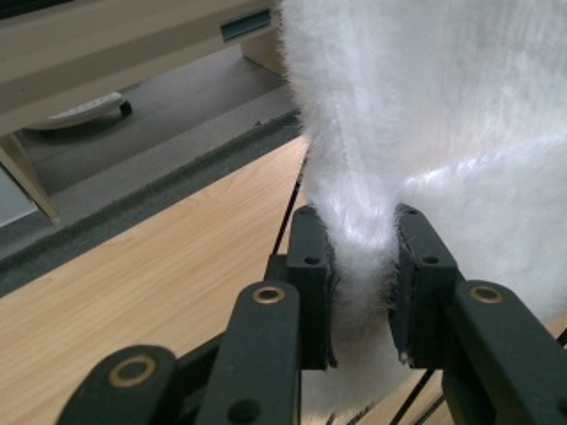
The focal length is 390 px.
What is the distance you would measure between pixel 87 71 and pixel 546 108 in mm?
1343

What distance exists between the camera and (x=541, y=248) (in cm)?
14.0

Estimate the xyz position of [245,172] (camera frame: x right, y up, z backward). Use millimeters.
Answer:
(-47, 50, -493)

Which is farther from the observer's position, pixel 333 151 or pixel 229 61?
pixel 229 61

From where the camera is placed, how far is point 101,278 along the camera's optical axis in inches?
15.99

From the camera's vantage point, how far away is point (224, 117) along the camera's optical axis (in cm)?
166.8

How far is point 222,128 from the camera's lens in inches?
63.52

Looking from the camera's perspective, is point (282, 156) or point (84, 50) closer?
point (282, 156)

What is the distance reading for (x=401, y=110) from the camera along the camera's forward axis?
0.088 m

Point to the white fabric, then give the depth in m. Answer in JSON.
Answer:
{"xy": [472, 133], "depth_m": 0.101}

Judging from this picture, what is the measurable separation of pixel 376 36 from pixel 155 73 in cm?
139.5

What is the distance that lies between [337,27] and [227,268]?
0.336 m

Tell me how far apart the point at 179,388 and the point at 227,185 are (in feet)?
1.402

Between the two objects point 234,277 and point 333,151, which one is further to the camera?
point 234,277

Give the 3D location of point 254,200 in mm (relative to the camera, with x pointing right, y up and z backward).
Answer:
(-33, 14, -454)

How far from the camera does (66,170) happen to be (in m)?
1.551

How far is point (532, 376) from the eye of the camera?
0.047 metres

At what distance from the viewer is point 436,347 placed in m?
0.077
